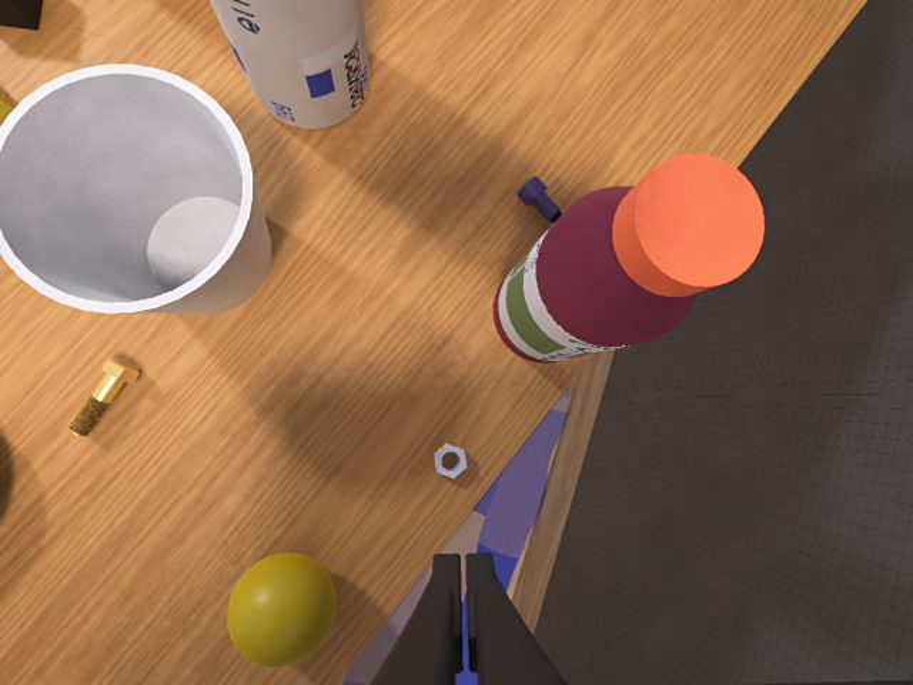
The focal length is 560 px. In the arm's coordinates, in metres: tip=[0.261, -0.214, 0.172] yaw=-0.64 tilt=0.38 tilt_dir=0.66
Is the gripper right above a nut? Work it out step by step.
Nut: pixel (457, 468)
Spot straight below the gripper: (433, 489)
Offset right in the image ≈ 0.011 m
Offset up in the image ≈ 0.009 m
Image right, in the arm's axes = (cos(yaw), sin(yaw)) = (cos(-0.64), sin(-0.64)) = (0.802, -0.597)
Image up, in the arm's axes = (-sin(yaw), cos(yaw)) = (0.597, 0.802)
Move = offset right × image right + offset up × image up = 0.011 × (0.802, -0.597) + 0.009 × (0.597, 0.802) = (0.014, 0.001) m
Target = tip + move = (0.261, -0.214) + (0.014, 0.001) = (0.275, -0.213) m
Length of the move = √(0.014² + 0.001²) = 0.014 m
Lined up (within 0.02 m)? 0.014 < 0.02, so yes
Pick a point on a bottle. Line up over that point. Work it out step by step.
Bottle: pixel (629, 260)
Spot straight below the gripper: (433, 489)
Offset right in the image ≈ 0.040 m
Offset up in the image ≈ 0.071 m
Image right, in the arm's axes = (cos(yaw), sin(yaw)) = (cos(-0.64), sin(-0.64)) = (0.802, -0.597)
Image up, in the arm's axes = (-sin(yaw), cos(yaw)) = (0.597, 0.802)
Move = offset right × image right + offset up × image up = 0.040 × (0.802, -0.597) + 0.071 × (0.597, 0.802) = (0.074, 0.033) m
Target = tip + move = (0.261, -0.214) + (0.074, 0.033) = (0.335, -0.181) m
Length of the move = √(0.074² + 0.033²) = 0.081 m
Already lined up (within 0.02 m)? 0.081 ≥ 0.02, so no
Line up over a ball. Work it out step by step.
Ball: pixel (281, 610)
Spot straight below the gripper: (433, 489)
Offset right in the image ≈ -0.056 m
Offset up in the image ≈ -0.033 m
Image right, in the arm's axes = (cos(yaw), sin(yaw)) = (cos(-0.64), sin(-0.64)) = (0.802, -0.597)
Image up, in the arm's axes = (-sin(yaw), cos(yaw)) = (0.597, 0.802)
Move = offset right × image right + offset up × image up = -0.056 × (0.802, -0.597) + (-0.033) × (0.597, 0.802) = (-0.065, 0.007) m
Target = tip + move = (0.261, -0.214) + (-0.065, 0.007) = (0.196, -0.207) m
Length of the move = √((-0.065)² + 0.007²) = 0.065 m
Already lined up (within 0.02 m)? 0.065 ≥ 0.02, so no
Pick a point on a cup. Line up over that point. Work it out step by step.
Cup: pixel (130, 196)
Spot straight below the gripper: (433, 489)
Offset right in the image ≈ -0.117 m
Offset up in the image ≈ 0.122 m
Image right, in the arm's axes = (cos(yaw), sin(yaw)) = (cos(-0.64), sin(-0.64)) = (0.802, -0.597)
Image up, in the arm's axes = (-sin(yaw), cos(yaw)) = (0.597, 0.802)
Move = offset right × image right + offset up × image up = -0.117 × (0.802, -0.597) + 0.122 × (0.597, 0.802) = (-0.021, 0.168) m
Target = tip + move = (0.261, -0.214) + (-0.021, 0.168) = (0.240, -0.046) m
Length of the move = √((-0.021)² + 0.168²) = 0.169 m
Already lined up (within 0.02 m)? 0.169 ≥ 0.02, so no
